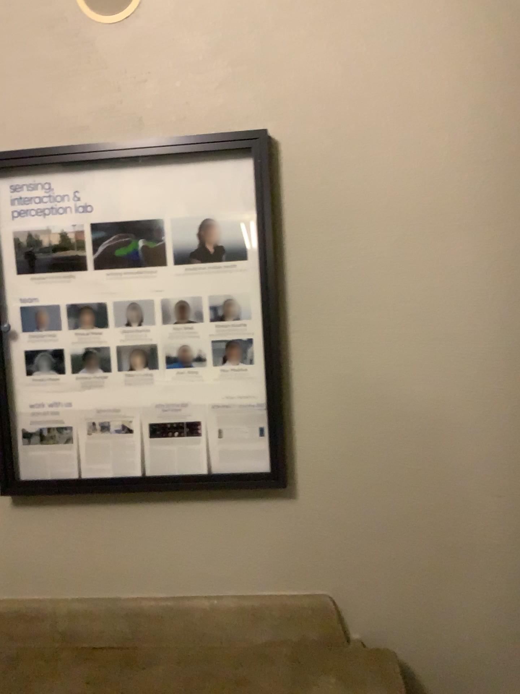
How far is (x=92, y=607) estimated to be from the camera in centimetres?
197

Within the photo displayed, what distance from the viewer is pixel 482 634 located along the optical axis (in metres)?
1.85

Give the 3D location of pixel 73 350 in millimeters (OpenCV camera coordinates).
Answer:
(-617, 34, 1936)

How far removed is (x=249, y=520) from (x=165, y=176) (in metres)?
1.15

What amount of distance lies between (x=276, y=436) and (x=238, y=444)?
0.44 feet

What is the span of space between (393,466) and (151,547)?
847 millimetres

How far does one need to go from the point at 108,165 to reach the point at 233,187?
412 millimetres

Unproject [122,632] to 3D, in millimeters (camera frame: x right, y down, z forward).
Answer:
(-455, 969, 1935)

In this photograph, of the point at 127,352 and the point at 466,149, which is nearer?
the point at 466,149

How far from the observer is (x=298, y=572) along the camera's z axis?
1.91 metres

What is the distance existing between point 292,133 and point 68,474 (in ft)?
4.37

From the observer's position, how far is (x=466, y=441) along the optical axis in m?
1.82

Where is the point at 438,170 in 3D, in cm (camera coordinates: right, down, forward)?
(55, -51, 178)

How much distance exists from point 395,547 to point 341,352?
2.13 feet

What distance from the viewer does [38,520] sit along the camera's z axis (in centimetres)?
200

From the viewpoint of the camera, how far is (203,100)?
1835mm

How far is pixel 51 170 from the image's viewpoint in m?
1.90

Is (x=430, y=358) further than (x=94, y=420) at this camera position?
No

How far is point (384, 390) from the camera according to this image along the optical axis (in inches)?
72.6

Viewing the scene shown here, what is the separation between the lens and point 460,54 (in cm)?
175
